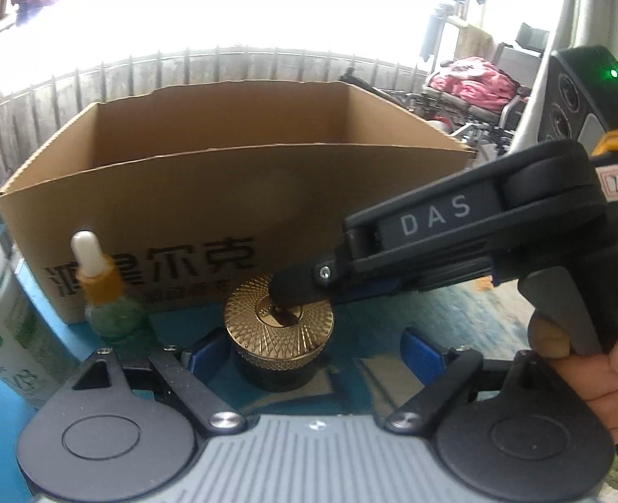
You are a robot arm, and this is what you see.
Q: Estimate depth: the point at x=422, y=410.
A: Somewhere near 6.1 cm.
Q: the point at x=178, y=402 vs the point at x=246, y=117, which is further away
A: My answer is the point at x=246, y=117.
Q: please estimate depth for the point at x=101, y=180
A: It's about 12.1 cm away.
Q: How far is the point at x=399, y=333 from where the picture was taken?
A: It's roughly 18.4 cm from the lens.
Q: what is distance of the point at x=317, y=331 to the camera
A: 12.5 cm or so.
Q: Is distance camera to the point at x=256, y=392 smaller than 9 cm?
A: No
